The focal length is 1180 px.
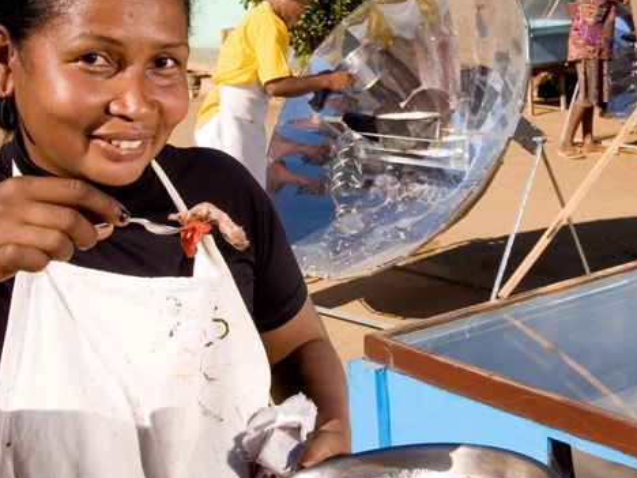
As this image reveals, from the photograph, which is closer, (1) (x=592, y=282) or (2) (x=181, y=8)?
(2) (x=181, y=8)

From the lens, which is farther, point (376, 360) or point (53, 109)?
point (376, 360)

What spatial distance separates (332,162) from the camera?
5719 millimetres

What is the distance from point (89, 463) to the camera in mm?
1461

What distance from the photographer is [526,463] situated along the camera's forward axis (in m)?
1.67

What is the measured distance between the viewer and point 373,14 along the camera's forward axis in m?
5.59

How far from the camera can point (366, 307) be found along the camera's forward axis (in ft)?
19.4

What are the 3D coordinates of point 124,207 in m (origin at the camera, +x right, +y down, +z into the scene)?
(-0.24, -0.04, 1.53)

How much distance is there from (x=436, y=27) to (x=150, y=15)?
13.3 feet

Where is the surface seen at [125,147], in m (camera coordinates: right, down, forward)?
(-0.22, -0.11, 1.45)

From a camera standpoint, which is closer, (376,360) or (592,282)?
(376,360)

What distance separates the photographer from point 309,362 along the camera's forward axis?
177 cm

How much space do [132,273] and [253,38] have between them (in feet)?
12.9

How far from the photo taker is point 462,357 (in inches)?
112

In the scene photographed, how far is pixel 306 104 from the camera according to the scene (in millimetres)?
5883

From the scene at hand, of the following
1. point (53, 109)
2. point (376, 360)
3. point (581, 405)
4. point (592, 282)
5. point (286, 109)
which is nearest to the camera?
point (53, 109)

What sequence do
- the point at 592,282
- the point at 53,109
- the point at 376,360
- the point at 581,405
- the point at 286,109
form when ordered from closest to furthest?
the point at 53,109, the point at 581,405, the point at 376,360, the point at 592,282, the point at 286,109

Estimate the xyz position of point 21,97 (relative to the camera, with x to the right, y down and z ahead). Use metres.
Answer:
(-0.35, -0.17, 1.49)

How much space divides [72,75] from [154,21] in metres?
0.11

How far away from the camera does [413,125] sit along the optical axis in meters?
5.54

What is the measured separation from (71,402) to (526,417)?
4.14 feet

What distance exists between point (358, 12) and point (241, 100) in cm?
76

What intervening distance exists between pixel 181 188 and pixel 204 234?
0.09m
